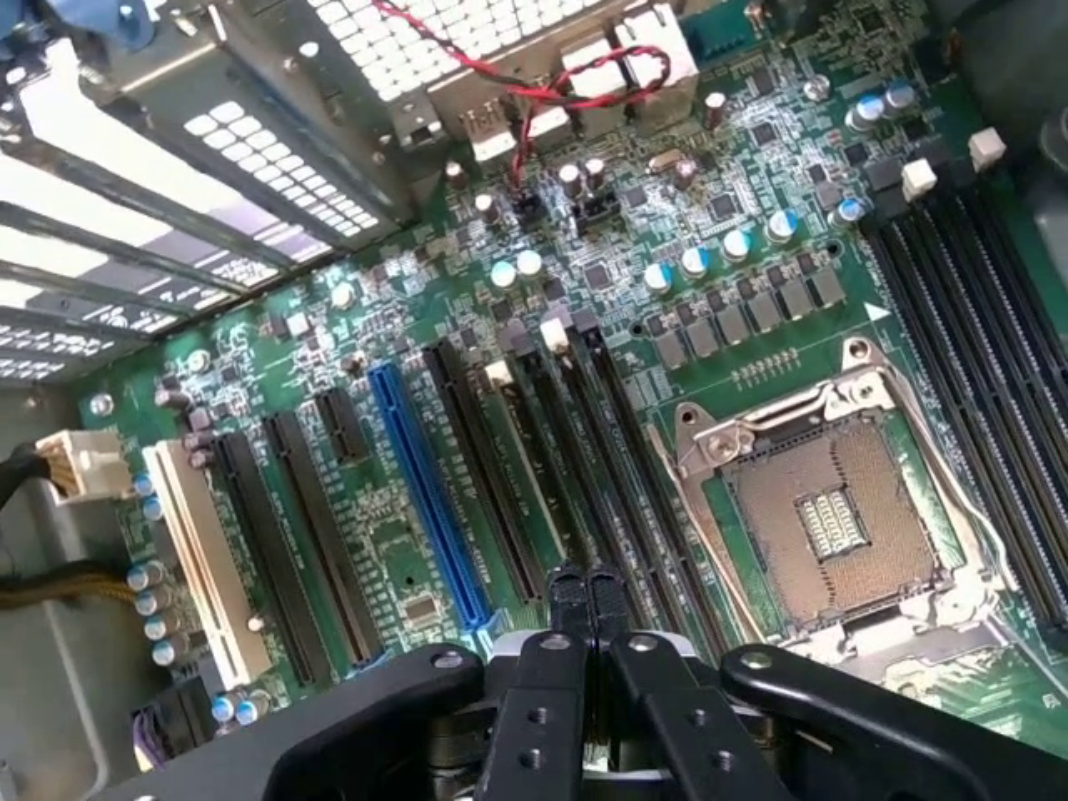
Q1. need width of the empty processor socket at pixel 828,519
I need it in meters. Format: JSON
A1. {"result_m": 0.05}

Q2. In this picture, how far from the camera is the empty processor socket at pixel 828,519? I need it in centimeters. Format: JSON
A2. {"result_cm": 20}

